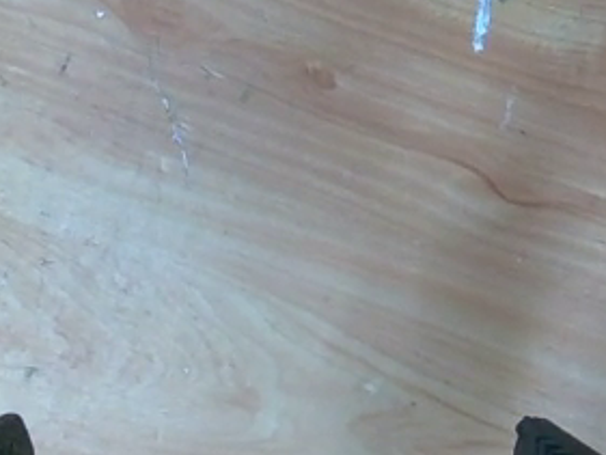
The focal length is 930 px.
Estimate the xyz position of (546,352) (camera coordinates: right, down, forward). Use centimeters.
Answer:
(6.6, 3.4, 24.7)

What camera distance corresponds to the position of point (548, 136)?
24.8 cm

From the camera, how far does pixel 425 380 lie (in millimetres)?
251

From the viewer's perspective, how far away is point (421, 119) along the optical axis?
0.828 feet

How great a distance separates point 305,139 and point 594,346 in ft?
0.314

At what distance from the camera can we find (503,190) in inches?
9.82

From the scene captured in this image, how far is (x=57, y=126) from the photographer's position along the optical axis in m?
0.264

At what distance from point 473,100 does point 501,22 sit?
21mm

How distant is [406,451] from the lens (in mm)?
251

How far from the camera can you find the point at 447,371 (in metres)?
0.250

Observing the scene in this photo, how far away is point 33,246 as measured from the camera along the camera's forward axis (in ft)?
0.868

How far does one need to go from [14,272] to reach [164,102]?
0.065 meters

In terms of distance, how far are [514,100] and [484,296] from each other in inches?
2.07

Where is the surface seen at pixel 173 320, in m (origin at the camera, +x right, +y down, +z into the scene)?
(-0.036, 0.026, 0.259)

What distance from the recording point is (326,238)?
0.255 meters

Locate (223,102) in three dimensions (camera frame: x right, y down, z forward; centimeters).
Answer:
(-2.2, -3.4, 25.9)

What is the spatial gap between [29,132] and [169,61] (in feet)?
0.147

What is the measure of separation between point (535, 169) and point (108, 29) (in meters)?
0.123
